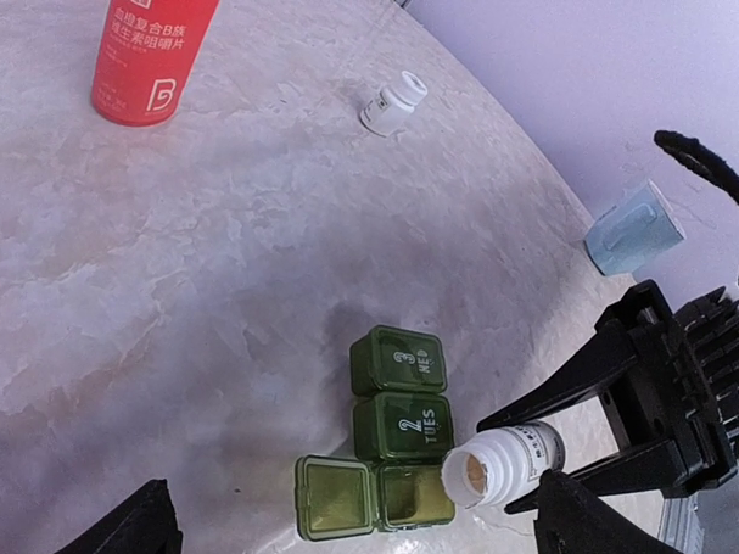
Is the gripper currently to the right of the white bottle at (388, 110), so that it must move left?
No
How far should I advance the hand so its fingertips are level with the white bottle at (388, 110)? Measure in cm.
26.7 cm
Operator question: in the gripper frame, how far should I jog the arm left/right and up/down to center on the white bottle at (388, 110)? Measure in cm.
Right 2.9 cm, then up 7.7 cm
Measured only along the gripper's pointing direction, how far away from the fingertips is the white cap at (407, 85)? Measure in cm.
26.0 cm
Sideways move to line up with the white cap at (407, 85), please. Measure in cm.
Right 4.1 cm
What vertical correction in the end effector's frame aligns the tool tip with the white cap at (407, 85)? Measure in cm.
Up 9.6 cm
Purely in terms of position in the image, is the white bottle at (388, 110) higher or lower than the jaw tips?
Higher
